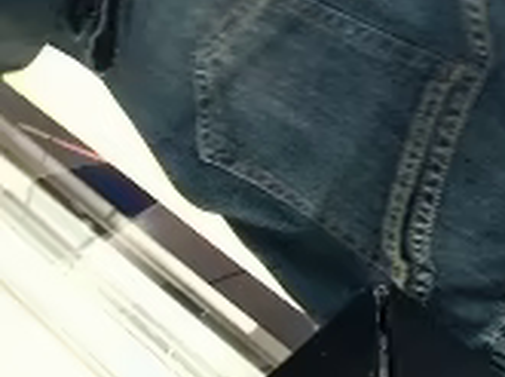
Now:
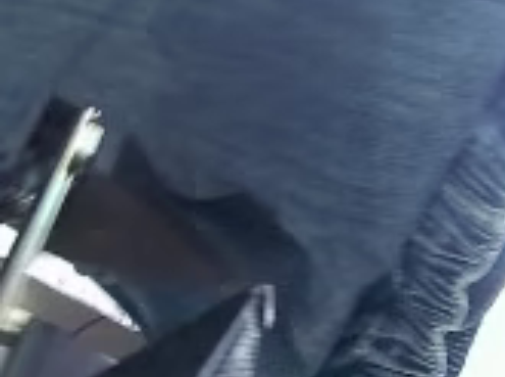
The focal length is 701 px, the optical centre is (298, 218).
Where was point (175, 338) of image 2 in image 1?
on the gripper
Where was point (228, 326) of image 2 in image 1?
on the gripper
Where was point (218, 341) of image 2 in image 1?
on the gripper
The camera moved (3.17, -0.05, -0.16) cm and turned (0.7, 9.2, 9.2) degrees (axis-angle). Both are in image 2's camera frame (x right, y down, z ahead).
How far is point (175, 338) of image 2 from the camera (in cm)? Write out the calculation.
Match in image 1: it moves with the camera, so can't triangulate
Depth ≈ 13.2 cm
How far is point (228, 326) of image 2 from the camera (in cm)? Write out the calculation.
Match in image 1: it moves with the camera, so can't triangulate
Depth ≈ 13.8 cm
